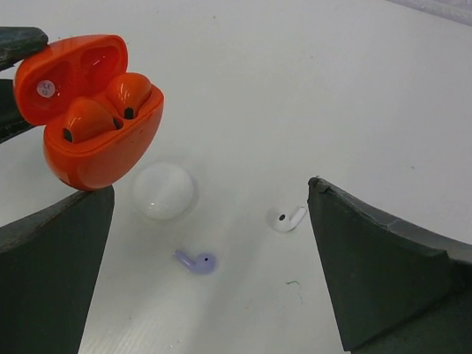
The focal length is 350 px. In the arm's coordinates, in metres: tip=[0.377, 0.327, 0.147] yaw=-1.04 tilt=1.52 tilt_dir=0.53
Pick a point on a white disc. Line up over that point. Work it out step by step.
White disc: at (162, 191)
Spot straight below the gripper: (209, 269)
Offset right in the picture ≈ -0.039 m
Offset up in the picture ≈ 0.064 m
Picture right, in the arm's axes = (cos(yaw), sin(yaw)) = (cos(-1.04), sin(-1.04)) = (0.506, -0.862)
Picture up, in the arm's axes = (-sin(yaw), cos(yaw)) = (0.862, 0.506)
Move = offset right × picture right + offset up × picture up = -0.039 × (0.506, -0.862) + 0.064 × (0.862, 0.506) = (0.035, 0.066) m
Goal = tip + move = (0.377, 0.327) + (0.035, 0.066) = (0.412, 0.393) m
Length of the move = √(0.035² + 0.066²) = 0.075 m
Lined up already (within 0.02 m)? 0.075 ≥ 0.02, so no
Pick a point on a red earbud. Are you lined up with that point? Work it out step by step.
Red earbud: at (129, 91)
Spot straight below the gripper: (209, 269)
Offset right in the picture ≈ -0.027 m
Offset up in the picture ≈ 0.010 m
Picture right, in the arm's axes = (cos(yaw), sin(yaw)) = (cos(-1.04), sin(-1.04)) = (0.506, -0.862)
Picture up, in the arm's axes = (-sin(yaw), cos(yaw)) = (0.862, 0.506)
Move = offset right × picture right + offset up × picture up = -0.027 × (0.506, -0.862) + 0.010 × (0.862, 0.506) = (-0.005, 0.028) m
Goal = tip + move = (0.377, 0.327) + (-0.005, 0.028) = (0.372, 0.355) m
Length of the move = √((-0.005)² + 0.028²) = 0.028 m
Lined up (within 0.02 m)? 0.028 ≥ 0.02, so no
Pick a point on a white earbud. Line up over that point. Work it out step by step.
White earbud: at (283, 223)
Spot straight below the gripper: (209, 269)
Offset right in the picture ≈ 0.058 m
Offset up in the picture ≈ 0.034 m
Picture right, in the arm's axes = (cos(yaw), sin(yaw)) = (cos(-1.04), sin(-1.04)) = (0.506, -0.862)
Picture up, in the arm's axes = (-sin(yaw), cos(yaw)) = (0.862, 0.506)
Move = offset right × picture right + offset up × picture up = 0.058 × (0.506, -0.862) + 0.034 × (0.862, 0.506) = (0.059, -0.033) m
Goal = tip + move = (0.377, 0.327) + (0.059, -0.033) = (0.436, 0.294) m
Length of the move = √(0.059² + (-0.033)²) = 0.068 m
Lined up already (within 0.02 m)? 0.068 ≥ 0.02, so no
